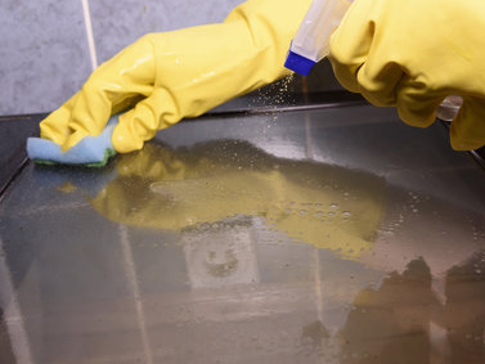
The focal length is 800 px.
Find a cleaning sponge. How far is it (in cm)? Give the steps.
Position in the image: (77, 152)
Edges: (27, 154), (112, 145)
Size in the image = sqrt((112 - 27)**2 + (154 - 145)**2) = 85 px
Physical size ~ 6.8 cm
Distance from the camera = focal length * physical size / size in the image = 800 * 6.8 / 85 = 64.0 cm
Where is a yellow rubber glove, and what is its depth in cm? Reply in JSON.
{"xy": [192, 64], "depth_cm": 65.0}
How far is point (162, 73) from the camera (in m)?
0.650
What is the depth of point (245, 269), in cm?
50.0
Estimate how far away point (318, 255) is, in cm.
51.2
